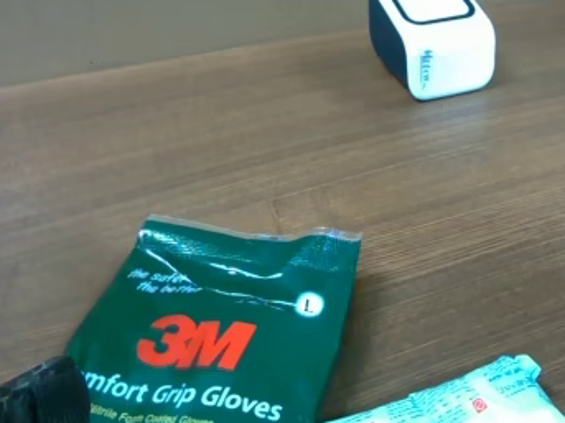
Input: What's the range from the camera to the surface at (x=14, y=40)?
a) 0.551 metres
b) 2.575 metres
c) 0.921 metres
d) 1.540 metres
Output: a
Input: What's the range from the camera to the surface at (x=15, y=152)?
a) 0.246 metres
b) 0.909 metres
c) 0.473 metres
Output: c
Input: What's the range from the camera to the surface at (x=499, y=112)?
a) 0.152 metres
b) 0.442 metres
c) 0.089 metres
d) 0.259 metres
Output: b
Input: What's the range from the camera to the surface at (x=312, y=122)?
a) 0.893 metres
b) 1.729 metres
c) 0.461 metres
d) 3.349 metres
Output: c
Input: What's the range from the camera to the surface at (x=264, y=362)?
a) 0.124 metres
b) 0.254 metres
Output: b
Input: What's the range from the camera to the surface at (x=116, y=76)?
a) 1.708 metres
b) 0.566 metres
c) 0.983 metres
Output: b
